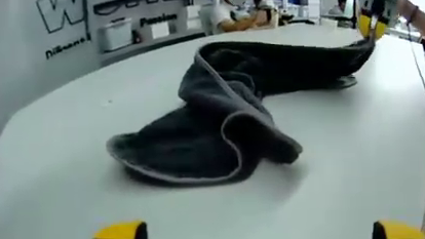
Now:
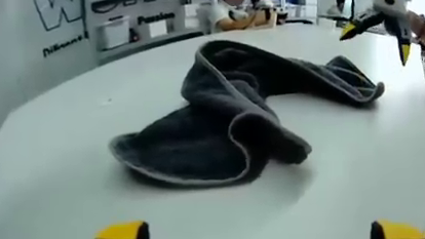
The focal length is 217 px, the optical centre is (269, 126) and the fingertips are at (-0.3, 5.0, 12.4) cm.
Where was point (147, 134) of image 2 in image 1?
[145, 134]
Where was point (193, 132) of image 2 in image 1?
[189, 131]
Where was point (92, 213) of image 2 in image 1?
[91, 212]
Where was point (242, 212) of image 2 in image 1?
[234, 210]
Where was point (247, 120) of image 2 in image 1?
[240, 120]
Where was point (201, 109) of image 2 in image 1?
[197, 109]
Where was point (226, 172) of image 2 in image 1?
[219, 171]
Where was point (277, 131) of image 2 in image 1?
[268, 131]
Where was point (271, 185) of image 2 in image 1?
[264, 183]
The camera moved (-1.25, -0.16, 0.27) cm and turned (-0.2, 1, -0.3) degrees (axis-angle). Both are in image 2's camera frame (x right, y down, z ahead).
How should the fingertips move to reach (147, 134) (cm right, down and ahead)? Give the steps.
In image 1: (145, 134)
Lens distortion: too large to triangulate
Depth ~ 25.6 cm
Right of the camera ~ -16.2 cm
Down from the camera ~ 1.1 cm
Offset = (right, down, depth) - fingertips = (-16.2, 1.1, 25.6) - (-0.3, 5.0, 12.4) = (-15.9, -3.9, 13.2) cm
Between the fingers? no
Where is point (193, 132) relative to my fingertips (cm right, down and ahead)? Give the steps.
In image 1: (189, 131)
Lens distortion: small
Corrected for the turn = (189, 131) rotated by (0.2, -1, 0.3) degrees = (185, 130)
Shift in x = 185 - 193 = -8 px, too small to triangulate
Depth ~ 26.9 cm
Right of the camera ~ -9.8 cm
Down from the camera ~ 0.9 cm
Offset = (right, down, depth) - fingertips = (-9.8, 0.9, 26.9) - (-0.3, 5.0, 12.4) = (-9.5, -4.1, 14.5) cm
Between the fingers? no
